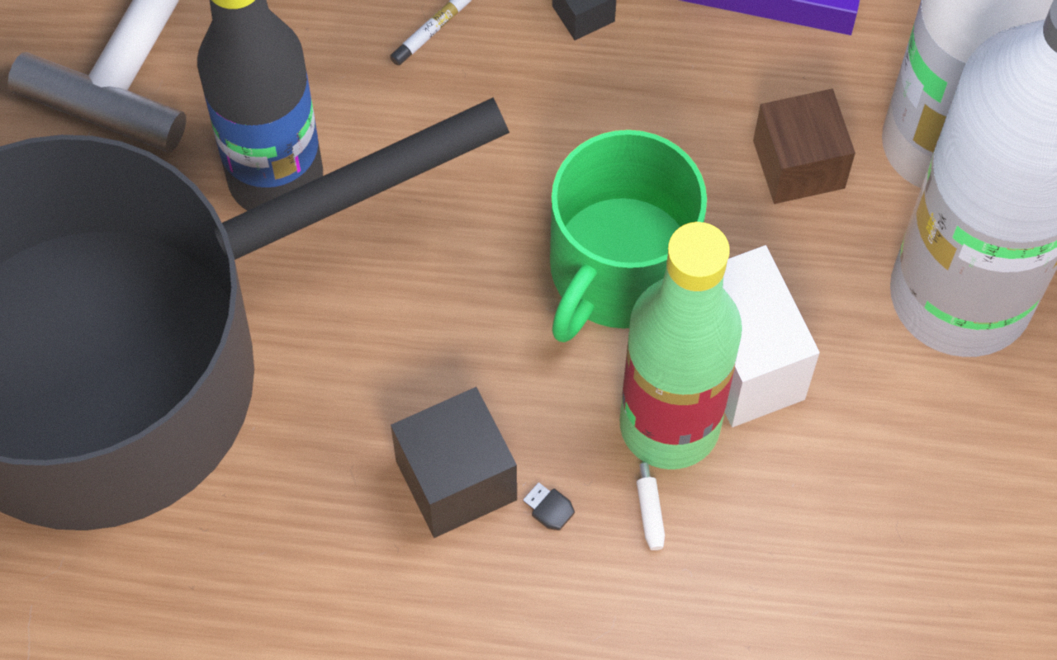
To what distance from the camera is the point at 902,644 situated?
1.25 meters

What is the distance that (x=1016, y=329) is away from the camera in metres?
1.30

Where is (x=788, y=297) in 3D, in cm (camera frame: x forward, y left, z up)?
(126.1, -14.8, 1.9)

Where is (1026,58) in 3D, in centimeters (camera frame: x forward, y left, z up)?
(108.5, -24.5, 13.3)

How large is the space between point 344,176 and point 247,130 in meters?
0.07

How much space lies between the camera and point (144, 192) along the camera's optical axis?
1.29 metres

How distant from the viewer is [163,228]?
132.6 cm

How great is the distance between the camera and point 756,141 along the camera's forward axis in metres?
1.37

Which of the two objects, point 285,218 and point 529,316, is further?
point 529,316

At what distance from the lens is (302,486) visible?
4.226ft

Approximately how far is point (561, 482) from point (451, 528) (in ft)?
0.23

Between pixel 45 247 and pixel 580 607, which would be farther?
pixel 45 247

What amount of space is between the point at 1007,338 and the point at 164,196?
0.50 meters

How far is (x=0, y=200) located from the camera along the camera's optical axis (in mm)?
1288

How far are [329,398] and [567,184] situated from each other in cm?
19.0

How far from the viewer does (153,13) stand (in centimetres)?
139.2
